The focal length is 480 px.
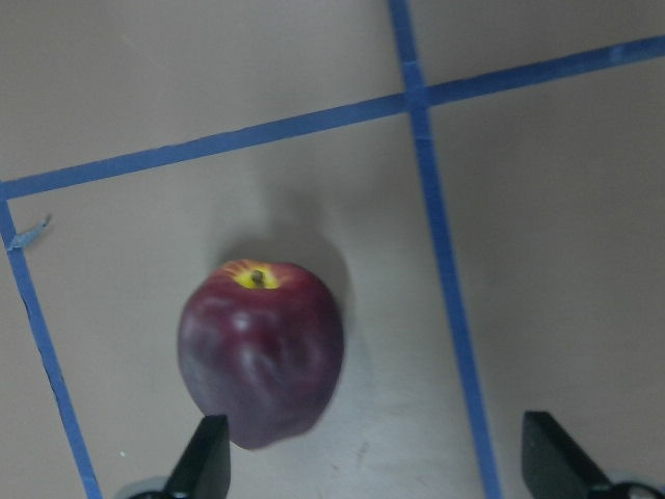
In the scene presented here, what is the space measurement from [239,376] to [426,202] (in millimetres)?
127

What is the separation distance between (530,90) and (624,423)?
188 mm

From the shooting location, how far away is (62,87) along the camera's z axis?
25.5 centimetres

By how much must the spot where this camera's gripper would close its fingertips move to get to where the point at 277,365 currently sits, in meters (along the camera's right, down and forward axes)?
(-0.037, -0.008, 0.048)

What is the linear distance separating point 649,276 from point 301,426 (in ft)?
0.639

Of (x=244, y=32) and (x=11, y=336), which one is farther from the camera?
(x=11, y=336)

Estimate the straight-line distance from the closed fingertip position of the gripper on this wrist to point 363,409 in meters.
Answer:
0.120

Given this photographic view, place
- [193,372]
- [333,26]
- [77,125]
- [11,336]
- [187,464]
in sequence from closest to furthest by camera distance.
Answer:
1. [187,464]
2. [193,372]
3. [333,26]
4. [77,125]
5. [11,336]

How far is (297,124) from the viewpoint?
0.249 meters

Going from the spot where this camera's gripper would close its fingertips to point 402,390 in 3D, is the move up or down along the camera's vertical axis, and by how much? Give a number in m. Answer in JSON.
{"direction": "down", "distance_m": 0.021}

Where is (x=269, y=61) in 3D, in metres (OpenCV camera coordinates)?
(-0.033, -0.096, 0.244)

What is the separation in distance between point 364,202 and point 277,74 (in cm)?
7.9

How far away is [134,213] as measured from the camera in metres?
0.265

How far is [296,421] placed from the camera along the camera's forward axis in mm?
221

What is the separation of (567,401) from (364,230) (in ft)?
0.484

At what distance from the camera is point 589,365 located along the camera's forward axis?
26.2 centimetres

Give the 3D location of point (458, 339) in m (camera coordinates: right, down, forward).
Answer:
(0.068, 0.048, 0.264)

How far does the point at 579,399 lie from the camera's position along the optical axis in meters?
0.266

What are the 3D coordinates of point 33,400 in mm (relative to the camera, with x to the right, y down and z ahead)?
(-182, 90, 291)

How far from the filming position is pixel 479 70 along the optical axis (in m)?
0.235

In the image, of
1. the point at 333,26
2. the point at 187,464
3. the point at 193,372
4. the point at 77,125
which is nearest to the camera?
the point at 187,464

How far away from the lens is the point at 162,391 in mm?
283

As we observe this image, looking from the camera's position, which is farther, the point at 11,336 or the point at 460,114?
the point at 11,336

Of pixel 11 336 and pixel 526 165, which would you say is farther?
pixel 11 336

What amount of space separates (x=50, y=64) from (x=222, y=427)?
22.1 cm

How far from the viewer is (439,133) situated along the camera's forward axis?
0.246 m

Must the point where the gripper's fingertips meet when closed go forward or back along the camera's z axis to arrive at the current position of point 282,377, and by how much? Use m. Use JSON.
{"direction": "forward", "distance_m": 0.050}
